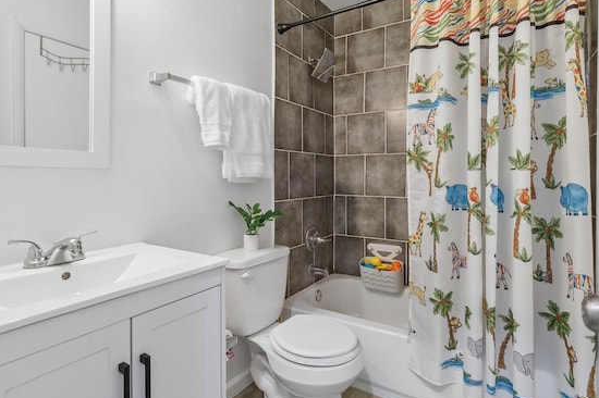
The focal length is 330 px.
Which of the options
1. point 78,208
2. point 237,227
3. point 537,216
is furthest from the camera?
point 237,227

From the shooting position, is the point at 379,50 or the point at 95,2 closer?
the point at 95,2

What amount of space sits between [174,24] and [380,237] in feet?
6.09

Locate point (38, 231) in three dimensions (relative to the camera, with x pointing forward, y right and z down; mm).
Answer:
(1081, -824, 101)

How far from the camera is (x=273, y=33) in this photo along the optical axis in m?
2.02

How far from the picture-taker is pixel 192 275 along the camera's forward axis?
39.5 inches

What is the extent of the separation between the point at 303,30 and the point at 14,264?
203 centimetres

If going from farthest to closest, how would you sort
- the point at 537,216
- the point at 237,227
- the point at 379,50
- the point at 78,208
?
the point at 379,50
the point at 237,227
the point at 537,216
the point at 78,208

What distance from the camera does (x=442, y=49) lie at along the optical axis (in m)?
1.52

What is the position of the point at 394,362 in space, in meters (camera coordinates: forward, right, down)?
(1.71, 0.50, 0.85)

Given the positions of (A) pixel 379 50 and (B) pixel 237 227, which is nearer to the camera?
(B) pixel 237 227

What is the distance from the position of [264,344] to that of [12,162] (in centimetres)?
120

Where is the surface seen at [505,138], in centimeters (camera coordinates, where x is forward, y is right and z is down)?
(142, 92, -27)

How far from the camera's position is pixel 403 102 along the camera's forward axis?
2.30m

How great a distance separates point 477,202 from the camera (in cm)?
142

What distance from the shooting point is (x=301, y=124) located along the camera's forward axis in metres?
2.24

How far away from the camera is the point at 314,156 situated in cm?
239

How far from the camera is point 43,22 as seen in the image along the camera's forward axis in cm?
110

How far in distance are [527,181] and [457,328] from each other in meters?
0.76

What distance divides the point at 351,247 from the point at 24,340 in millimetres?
2122

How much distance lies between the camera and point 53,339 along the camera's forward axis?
728 millimetres

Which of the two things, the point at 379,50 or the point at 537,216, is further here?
the point at 379,50

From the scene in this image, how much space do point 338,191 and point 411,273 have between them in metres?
1.08
